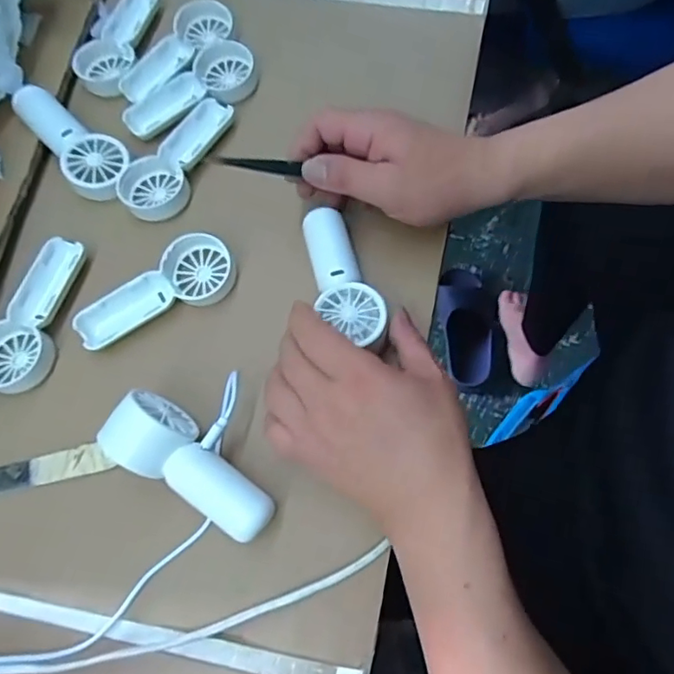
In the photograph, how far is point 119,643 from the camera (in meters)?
0.321

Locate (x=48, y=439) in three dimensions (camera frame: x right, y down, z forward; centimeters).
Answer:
(-18.2, 6.8, 37.2)

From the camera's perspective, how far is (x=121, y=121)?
17.90 inches

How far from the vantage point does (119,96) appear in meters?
0.463

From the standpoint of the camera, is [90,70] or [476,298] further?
[476,298]

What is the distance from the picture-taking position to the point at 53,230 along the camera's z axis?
418 millimetres

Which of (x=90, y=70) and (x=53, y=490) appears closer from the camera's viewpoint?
(x=53, y=490)

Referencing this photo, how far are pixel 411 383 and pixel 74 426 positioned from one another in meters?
0.226

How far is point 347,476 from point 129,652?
15.9 cm

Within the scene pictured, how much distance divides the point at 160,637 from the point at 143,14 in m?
0.478

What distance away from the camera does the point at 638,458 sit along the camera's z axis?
0.996ft

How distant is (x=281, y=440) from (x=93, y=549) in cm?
14.0

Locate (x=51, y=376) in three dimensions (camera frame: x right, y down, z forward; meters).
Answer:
(-0.187, 0.028, 0.388)

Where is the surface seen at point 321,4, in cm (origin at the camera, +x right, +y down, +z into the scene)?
(-0.8, -29.3, 49.2)

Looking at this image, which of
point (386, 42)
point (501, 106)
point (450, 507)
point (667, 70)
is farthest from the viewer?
point (501, 106)

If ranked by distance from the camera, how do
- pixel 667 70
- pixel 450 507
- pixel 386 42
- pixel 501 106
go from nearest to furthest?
pixel 450 507 → pixel 667 70 → pixel 386 42 → pixel 501 106

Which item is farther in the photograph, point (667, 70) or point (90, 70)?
point (90, 70)

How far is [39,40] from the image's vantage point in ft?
1.717

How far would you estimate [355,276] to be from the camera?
1.173 feet

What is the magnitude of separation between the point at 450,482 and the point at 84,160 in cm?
35.1

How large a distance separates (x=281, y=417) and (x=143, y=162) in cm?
23.2

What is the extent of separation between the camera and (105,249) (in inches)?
16.40

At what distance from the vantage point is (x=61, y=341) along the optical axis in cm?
39.6
